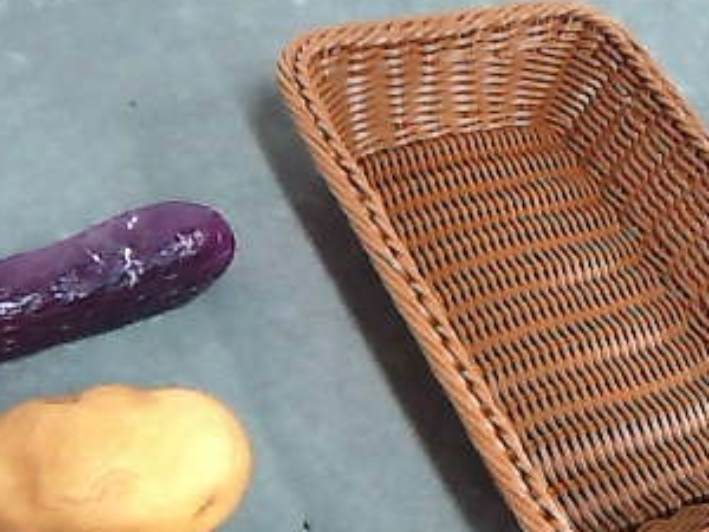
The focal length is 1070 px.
Tell me how far into the scene the surface at [639, 86] sits, measured from the camera.
Answer: 21.4 inches
The surface at [46, 433] nearer to the lens than the surface at [549, 109]?
Answer: yes
Estimate the distance between the camera and the surface at [540, 221].
Answer: 21.2 inches
